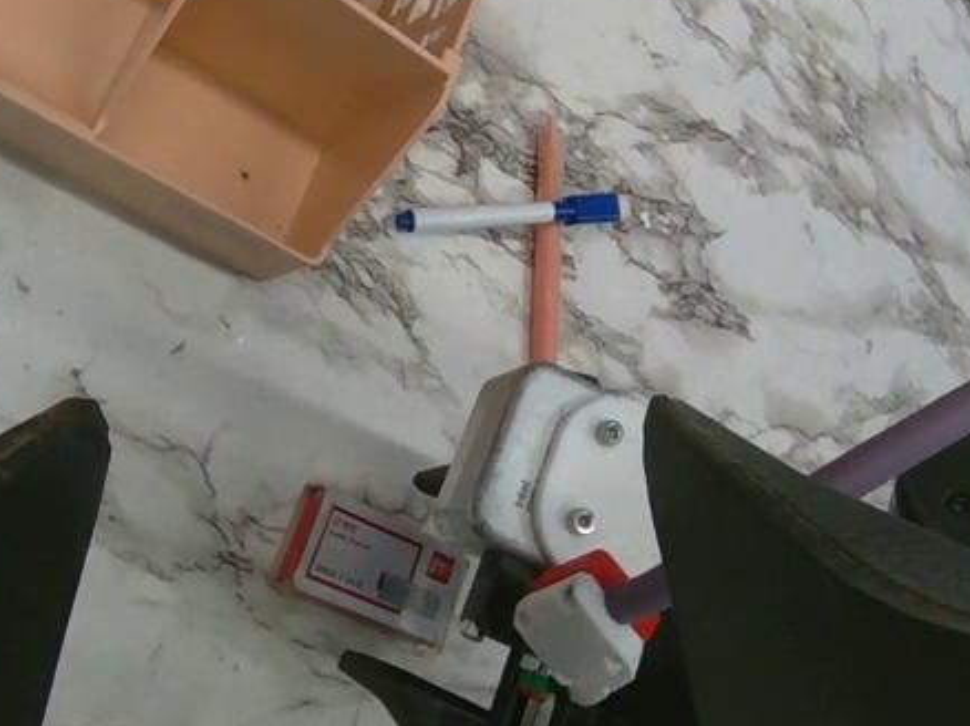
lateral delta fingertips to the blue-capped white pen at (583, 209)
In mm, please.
right by 80
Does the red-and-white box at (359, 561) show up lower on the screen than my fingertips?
Yes
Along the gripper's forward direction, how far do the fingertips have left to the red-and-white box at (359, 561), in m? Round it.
0.07
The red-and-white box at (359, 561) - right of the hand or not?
No
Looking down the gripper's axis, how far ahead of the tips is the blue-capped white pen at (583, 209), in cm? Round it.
22
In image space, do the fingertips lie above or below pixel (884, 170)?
Below
